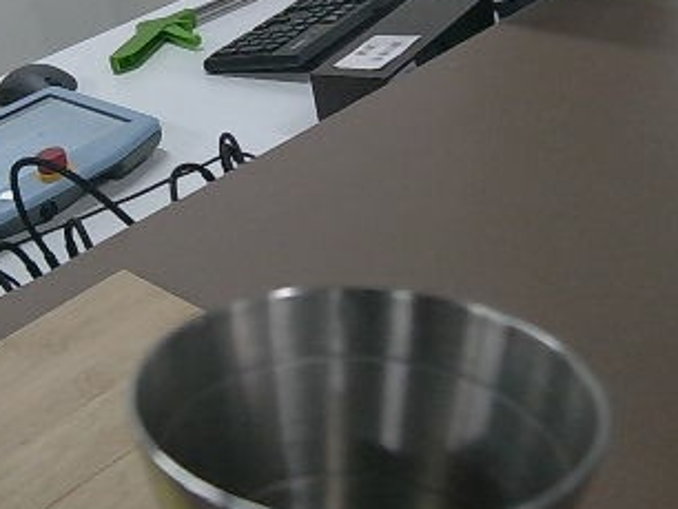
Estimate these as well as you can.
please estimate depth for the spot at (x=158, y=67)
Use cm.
~120.2cm
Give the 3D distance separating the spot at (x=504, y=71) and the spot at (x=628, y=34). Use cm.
~10.5cm
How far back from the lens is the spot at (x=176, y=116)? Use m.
~1.057m
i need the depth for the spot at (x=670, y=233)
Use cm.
~54.7cm
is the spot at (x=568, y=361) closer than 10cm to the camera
nope
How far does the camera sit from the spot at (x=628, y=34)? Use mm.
~786mm
